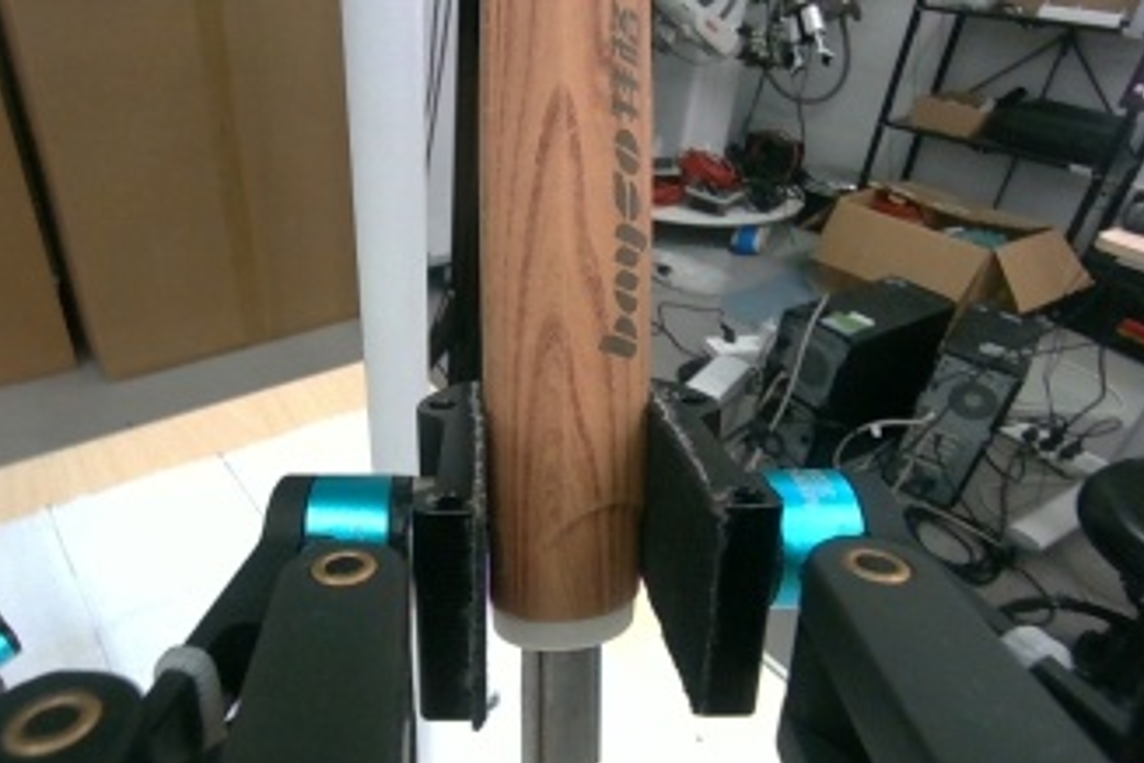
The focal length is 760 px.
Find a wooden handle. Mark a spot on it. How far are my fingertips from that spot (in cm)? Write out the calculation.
Where the fingertips would meet: pixel (542, 463), depth: about 11.2 cm
Wooden handle: pixel (561, 148), depth: about 8.8 cm
Ahead = object depth - fingertip depth = 8.8 - 11.2 = -2.4 cm
Right of the fingertips: about 0.0 cm
Down from the fingertips: about -3.8 cm
Distance = sqrt(ahead^2 + right^2 + down^2) = sqrt((-2.4)^2 + 0.0^2 + (-3.8)^2) = 4.5 cm
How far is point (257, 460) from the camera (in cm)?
61.4
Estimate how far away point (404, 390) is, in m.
0.227
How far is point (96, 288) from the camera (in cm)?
171.1
